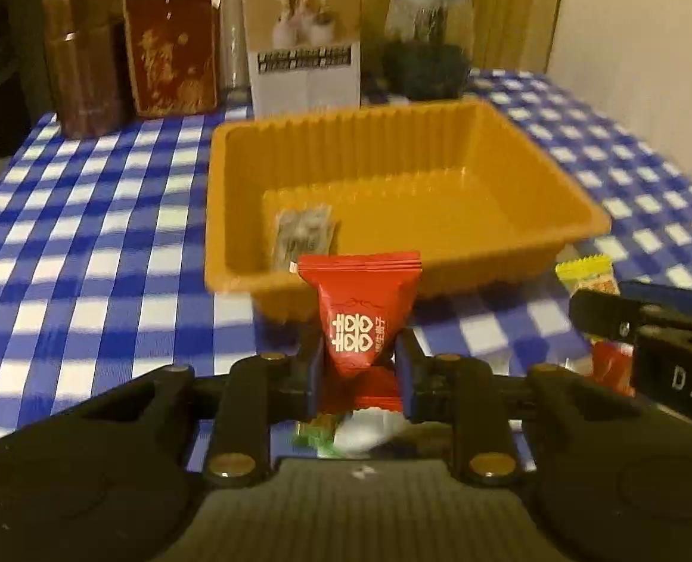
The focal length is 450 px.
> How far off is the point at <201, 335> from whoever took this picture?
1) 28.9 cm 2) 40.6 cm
1) 28.9 cm
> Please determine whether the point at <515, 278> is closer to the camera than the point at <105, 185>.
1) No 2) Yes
2) Yes
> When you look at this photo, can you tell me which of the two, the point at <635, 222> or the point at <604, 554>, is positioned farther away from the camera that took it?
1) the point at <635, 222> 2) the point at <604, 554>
1) the point at <635, 222>
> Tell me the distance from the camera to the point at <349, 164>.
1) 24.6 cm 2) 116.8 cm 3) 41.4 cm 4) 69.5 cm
3) 41.4 cm
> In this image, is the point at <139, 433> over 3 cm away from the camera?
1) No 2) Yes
2) Yes
